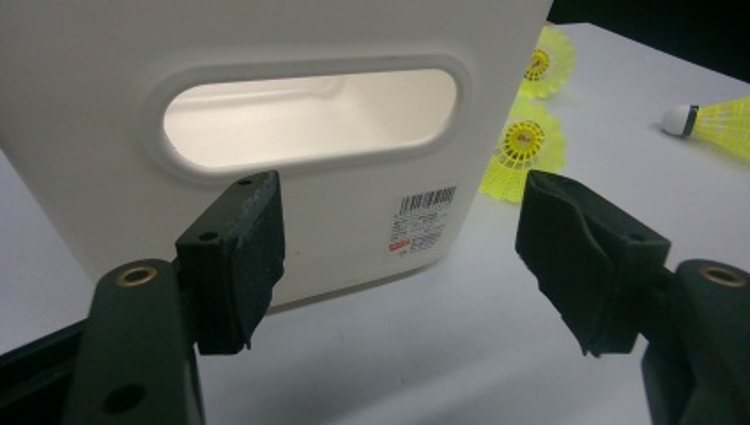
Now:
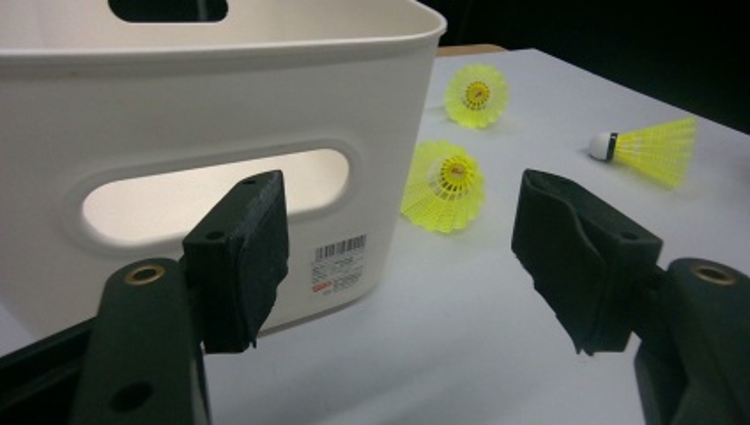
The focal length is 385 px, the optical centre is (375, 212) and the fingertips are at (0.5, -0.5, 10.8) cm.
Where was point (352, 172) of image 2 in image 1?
[459, 104]
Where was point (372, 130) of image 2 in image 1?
[490, 52]
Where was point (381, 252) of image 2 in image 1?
[464, 210]
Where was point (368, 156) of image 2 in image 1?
[479, 86]
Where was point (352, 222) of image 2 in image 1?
[446, 168]
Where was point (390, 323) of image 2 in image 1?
[459, 295]
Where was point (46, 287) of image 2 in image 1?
[116, 215]
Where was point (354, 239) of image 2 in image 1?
[443, 191]
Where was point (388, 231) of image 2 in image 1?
[475, 185]
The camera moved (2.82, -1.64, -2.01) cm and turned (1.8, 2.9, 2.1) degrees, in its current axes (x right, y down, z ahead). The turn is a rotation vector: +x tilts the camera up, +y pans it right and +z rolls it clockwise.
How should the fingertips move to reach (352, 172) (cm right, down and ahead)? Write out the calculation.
Match in image 1: (459, 104)
Lens distortion: small
Without the rotation = (459, 104) rotated by (-1.8, -2.9, -2.1) degrees = (434, 115)
Parallax in x = 434 - 352 = 82 px
Pixels from centre = 434 - 375 = 59 px
Depth = (focal length * move right - pixels from centre * move ahead) / parallax = (385 * 2.82 - 59 * (-2.01)) / 82 = (1085.7 - (-118.59)) / 82 = 1204.29 / 82 = 14.7 cm
Right of the camera = (x - centre x) * depth / focal length = (352 - 375) * 14.7 / 385 = -0.9 cm
Down from the camera = (y - centre y) * depth / focal length = (172 - 212) * 14.7 / 385 = -1.5 cm
From the fingertips = (right, down, depth) - fingertips = (-0.9, -1.5, 14.7) - (0.5, -0.5, 10.8) = (-1.4, -1.0, 3.9) cm
Is that point where the fingertips would close? no
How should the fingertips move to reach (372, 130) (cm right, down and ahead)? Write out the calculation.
Match in image 1: (490, 52)
Lens distortion: small
Without the rotation = (490, 52) rotated by (-1.8, -2.9, -2.1) degrees = (462, 64)
Parallax in x = 462 - 372 = 90 px
Pixels from centre = 462 - 375 = 87 px
Depth = (focal length * move right - pixels from centre * move ahead) / parallax = (385 * 2.82 - 87 * (-2.01)) / 90 = (1085.7 - (-174.87)) / 90 = 1260.57 / 90 = 14.0 cm
Right of the camera = (x - centre x) * depth / focal length = (372 - 375) * 14.0 / 385 = -0.1 cm
Down from the camera = (y - centre y) * depth / focal length = (130 - 212) * 14.0 / 385 = -3.0 cm
From the fingertips = (right, down, depth) - fingertips = (-0.1, -3.0, 14.0) - (0.5, -0.5, 10.8) = (-0.6, -2.5, 3.2) cm
Is that point where the fingertips would close? no
